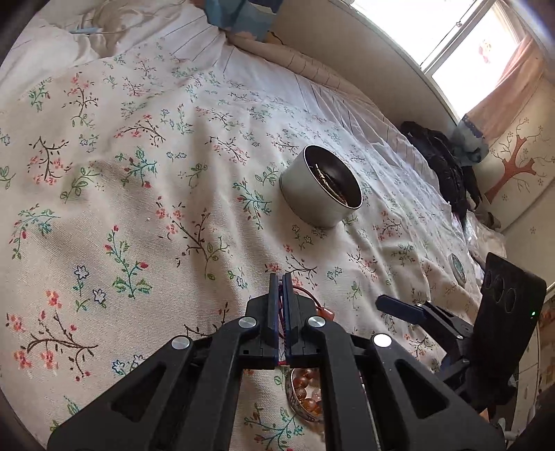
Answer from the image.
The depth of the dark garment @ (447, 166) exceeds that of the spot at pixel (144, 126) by 61.5 cm.
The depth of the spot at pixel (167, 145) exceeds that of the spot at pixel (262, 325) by 11.7 cm.
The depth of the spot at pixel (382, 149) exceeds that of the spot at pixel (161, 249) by 46.7 cm.
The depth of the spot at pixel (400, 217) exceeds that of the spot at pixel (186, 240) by 16.3 cm.
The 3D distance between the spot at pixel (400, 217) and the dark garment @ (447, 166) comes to 84.2 cm.
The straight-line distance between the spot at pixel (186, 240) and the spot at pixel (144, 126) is 12.7 cm.
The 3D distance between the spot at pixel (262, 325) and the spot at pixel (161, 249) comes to 10.6 cm.
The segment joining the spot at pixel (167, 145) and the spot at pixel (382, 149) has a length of 64.8 cm.
